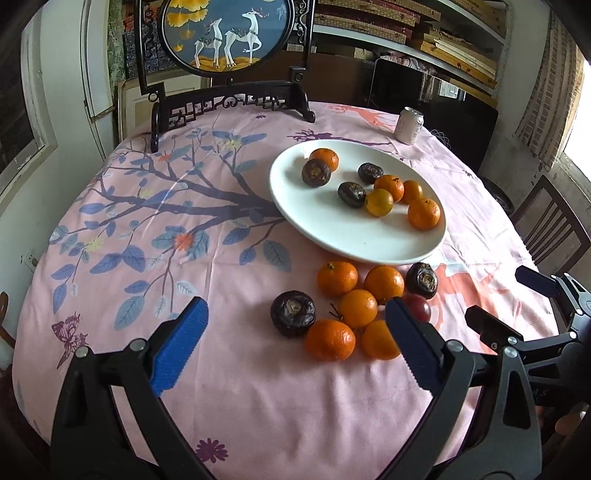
Please report how much more distance separates the camera from point (186, 98) than from point (105, 254). Answer in m. Just the number.
0.18

I want to know how far the tablecloth at (229, 406) is from the camera. Answer in m. Just the number.
0.14

What's the range from the camera to point (454, 73)? Answer in m. Just the number.
0.88

Does the gap between the lens and point (349, 241) exceed 0.12 m?
yes

